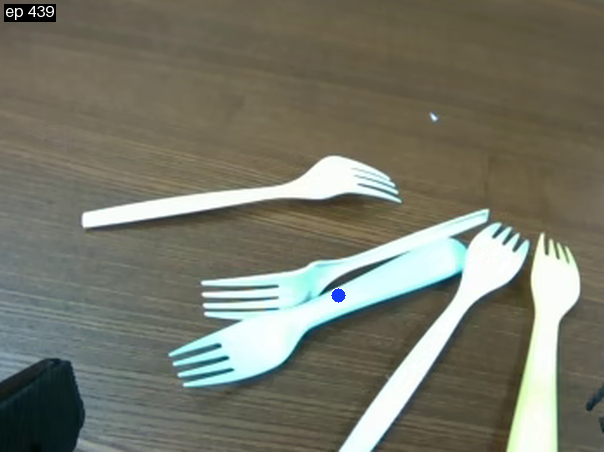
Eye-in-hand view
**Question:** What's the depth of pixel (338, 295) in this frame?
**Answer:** 10.3 inches

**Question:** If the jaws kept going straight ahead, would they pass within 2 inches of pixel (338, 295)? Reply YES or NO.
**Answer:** NO

